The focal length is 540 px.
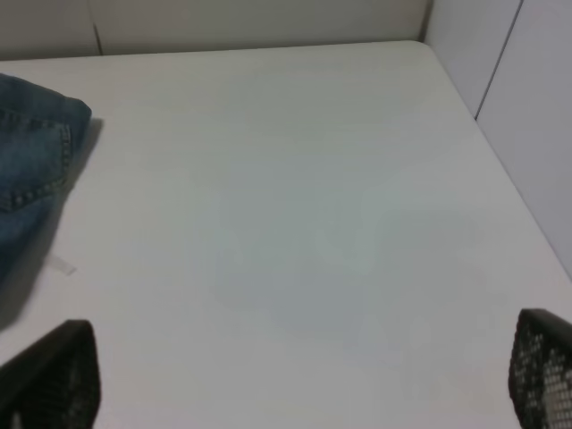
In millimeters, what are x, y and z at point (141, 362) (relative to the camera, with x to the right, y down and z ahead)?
(-105, 105, 393)

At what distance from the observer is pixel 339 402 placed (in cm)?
38.0

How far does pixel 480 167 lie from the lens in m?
0.551

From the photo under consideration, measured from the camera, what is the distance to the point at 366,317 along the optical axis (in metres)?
0.427

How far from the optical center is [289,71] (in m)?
0.647

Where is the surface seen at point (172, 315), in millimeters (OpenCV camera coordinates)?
(-89, 77, 419)

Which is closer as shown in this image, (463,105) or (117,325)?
(117,325)

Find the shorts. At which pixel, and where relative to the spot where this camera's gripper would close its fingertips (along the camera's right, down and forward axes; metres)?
[36, 156], offset (-0.231, -0.083, 0.380)

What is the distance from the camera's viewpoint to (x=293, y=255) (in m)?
0.464

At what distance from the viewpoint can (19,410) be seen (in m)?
0.085

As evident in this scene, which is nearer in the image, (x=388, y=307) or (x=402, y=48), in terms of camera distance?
(x=388, y=307)

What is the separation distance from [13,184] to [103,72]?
21.0 centimetres

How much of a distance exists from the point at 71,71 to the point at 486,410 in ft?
1.775

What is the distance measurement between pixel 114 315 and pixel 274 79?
0.342m

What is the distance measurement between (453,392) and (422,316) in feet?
0.205

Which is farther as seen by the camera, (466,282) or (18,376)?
(466,282)

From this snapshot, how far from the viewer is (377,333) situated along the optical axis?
0.418 m

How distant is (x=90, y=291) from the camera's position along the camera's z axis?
0.430 meters
